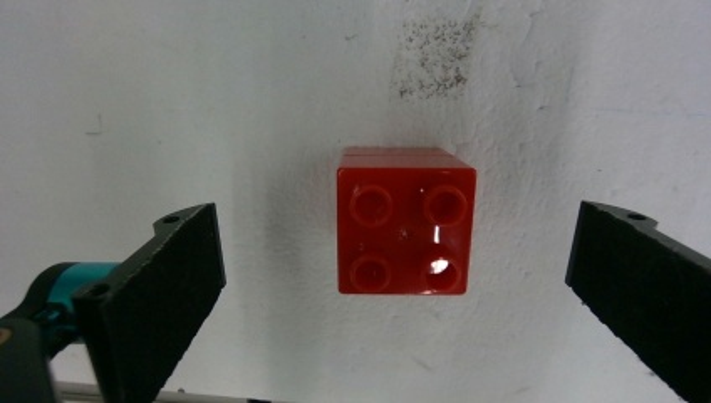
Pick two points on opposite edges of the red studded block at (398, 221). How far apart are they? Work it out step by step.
Physical span ≈ 3.0 cm
Endpoints: (337, 221), (472, 221)
Apparent span = 472 − 337 = 135 px
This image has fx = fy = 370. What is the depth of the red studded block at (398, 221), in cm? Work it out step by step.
Distance = focal length × physical span ÷ apparent span = 370 × 3.0 ÷ 135 = 8.2 cm
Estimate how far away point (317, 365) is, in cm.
14.1
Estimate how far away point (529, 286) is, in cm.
13.0
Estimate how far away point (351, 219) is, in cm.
8.1
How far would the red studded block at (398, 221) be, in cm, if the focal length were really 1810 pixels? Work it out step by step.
Distance = focal length × physical span ÷ apparent span = 1810 × 3.0 ÷ 135 = 40.2 cm
